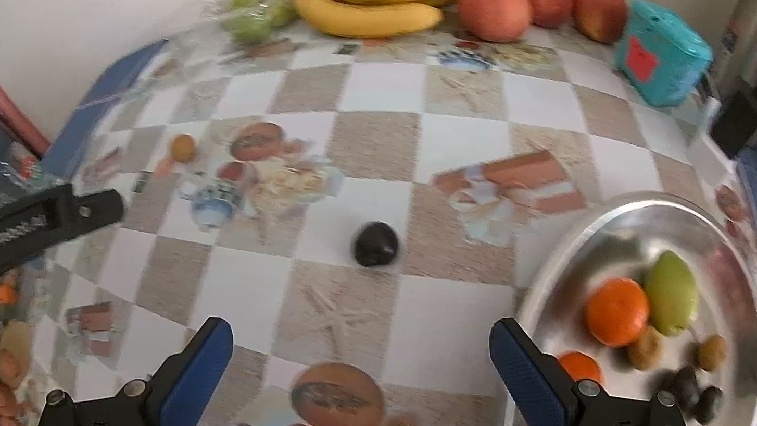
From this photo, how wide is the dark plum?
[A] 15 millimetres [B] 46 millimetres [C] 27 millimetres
[C]
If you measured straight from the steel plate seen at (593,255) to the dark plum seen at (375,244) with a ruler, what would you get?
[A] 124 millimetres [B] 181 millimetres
[A]
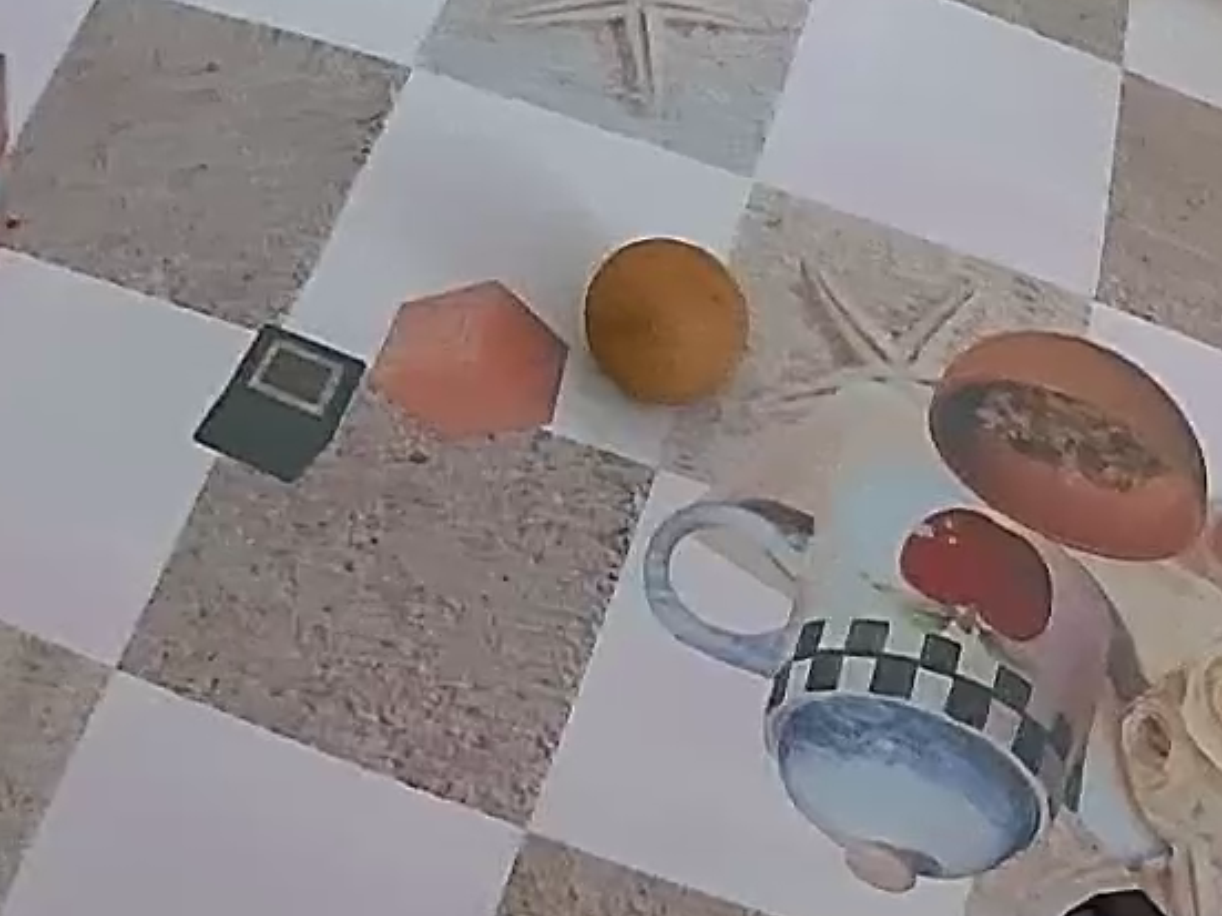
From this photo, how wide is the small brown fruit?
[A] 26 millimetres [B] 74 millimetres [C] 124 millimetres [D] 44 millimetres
[A]
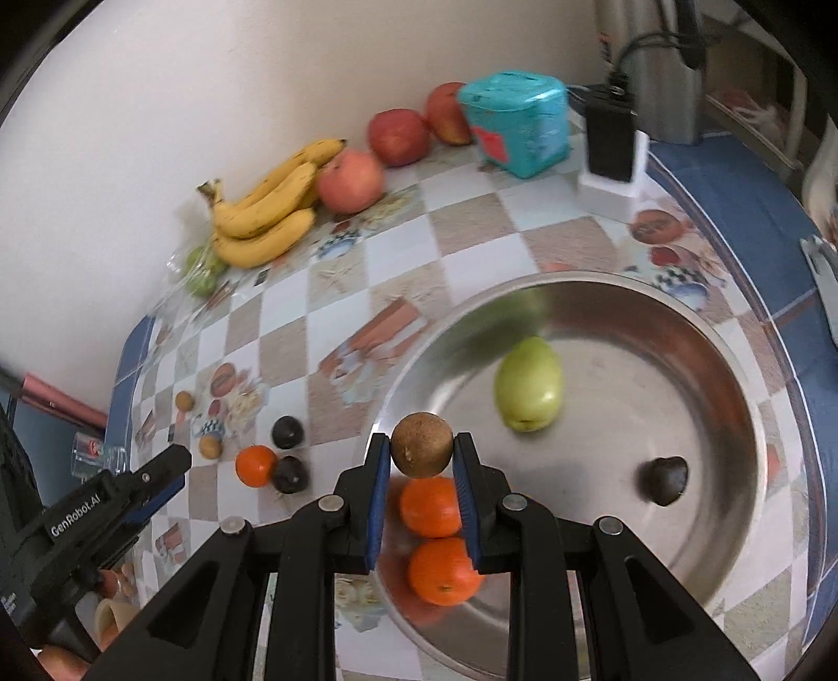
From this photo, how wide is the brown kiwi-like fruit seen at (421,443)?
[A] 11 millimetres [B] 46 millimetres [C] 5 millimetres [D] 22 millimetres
[D]
